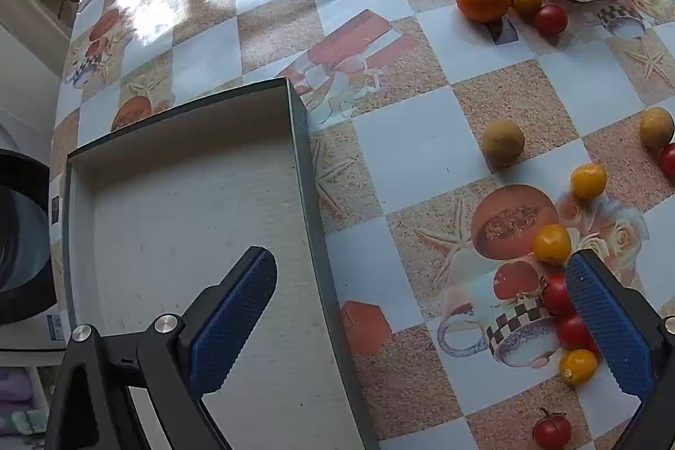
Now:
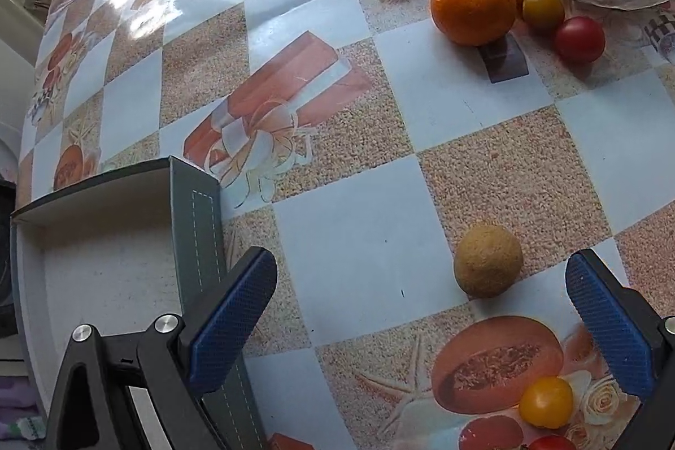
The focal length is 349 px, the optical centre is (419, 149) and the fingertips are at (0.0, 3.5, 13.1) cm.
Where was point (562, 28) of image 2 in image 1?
[540, 12]
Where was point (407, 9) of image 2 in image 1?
out of view
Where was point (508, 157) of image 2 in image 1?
[508, 88]
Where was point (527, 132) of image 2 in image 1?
[519, 73]
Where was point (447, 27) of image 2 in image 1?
[467, 10]
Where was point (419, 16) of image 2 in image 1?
[446, 3]
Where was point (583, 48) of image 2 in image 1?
[553, 25]
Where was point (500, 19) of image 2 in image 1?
[501, 6]
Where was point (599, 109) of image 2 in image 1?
[565, 63]
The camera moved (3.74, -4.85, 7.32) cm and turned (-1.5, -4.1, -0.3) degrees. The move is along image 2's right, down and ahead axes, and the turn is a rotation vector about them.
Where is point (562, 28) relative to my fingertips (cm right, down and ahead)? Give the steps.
In image 1: (540, 12)
Lens distortion: too large to triangulate
Estimated depth ≈ 14.2 cm
Right of the camera ≈ 6.5 cm
Down from the camera ≈ -5.5 cm
From the fingertips = (right, down, depth) - fingertips = (6.5, -5.5, 14.2) - (0.0, 3.5, 13.1) = (6.5, -9.0, 1.1) cm
Would the fingertips close on that exact spot? no
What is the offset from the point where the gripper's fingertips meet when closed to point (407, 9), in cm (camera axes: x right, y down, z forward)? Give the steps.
In image 1: out of view, so can't triangulate
Estimated depth ≈ 16.7 cm
Right of the camera ≈ -0.6 cm
Down from the camera ≈ -7.1 cm
From the fingertips = (right, down, depth) - fingertips = (-0.6, -7.1, 16.7) - (0.0, 3.5, 13.1) = (-0.6, -10.6, 3.6) cm
Would the fingertips close on that exact spot? no
